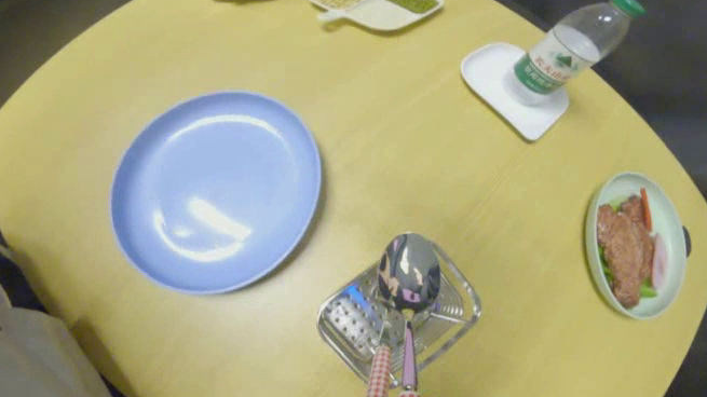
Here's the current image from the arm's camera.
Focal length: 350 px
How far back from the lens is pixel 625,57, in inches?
About 16.3 in.
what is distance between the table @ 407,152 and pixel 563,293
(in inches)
About 10.1 in.
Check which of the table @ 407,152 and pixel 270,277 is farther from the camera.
The table @ 407,152.
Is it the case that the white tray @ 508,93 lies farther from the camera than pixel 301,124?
Yes.
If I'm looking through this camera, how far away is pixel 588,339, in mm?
About 322 mm.
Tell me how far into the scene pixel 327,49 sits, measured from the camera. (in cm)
About 41.1 cm.
